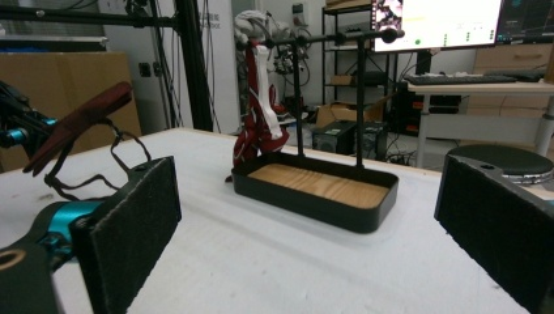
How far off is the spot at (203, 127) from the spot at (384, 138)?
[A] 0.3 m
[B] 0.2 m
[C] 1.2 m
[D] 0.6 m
[C]
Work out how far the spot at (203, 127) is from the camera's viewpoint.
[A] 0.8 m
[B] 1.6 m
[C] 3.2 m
[B]
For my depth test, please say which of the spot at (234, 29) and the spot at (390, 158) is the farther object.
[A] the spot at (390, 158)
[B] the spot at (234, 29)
[B]
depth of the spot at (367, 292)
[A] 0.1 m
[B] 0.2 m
[B]
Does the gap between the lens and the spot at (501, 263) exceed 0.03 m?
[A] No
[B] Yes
[B]
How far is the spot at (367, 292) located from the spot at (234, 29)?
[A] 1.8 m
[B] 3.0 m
[B]
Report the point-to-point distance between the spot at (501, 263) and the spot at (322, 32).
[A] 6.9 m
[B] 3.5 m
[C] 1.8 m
[B]
